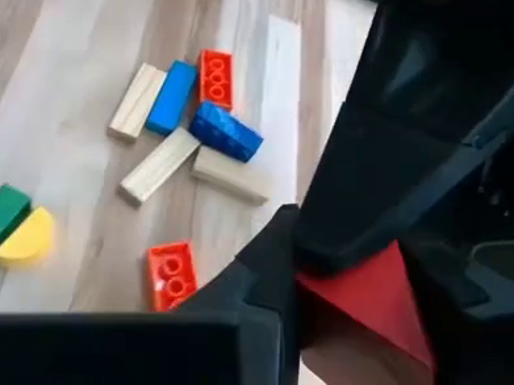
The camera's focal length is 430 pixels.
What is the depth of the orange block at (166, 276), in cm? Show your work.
Actual size: about 3.4 cm
Edges: (149, 278), (194, 274)
Size in pixels = sqrt((194 - 149)^2 + (278 - 274)^2) = 45 px
Depth = focal length * actual size / size in pixels = 430 * 3.4 / 45 = 32.5 cm
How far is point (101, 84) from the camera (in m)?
0.384
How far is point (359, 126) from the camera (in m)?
0.092
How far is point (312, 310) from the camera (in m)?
0.085
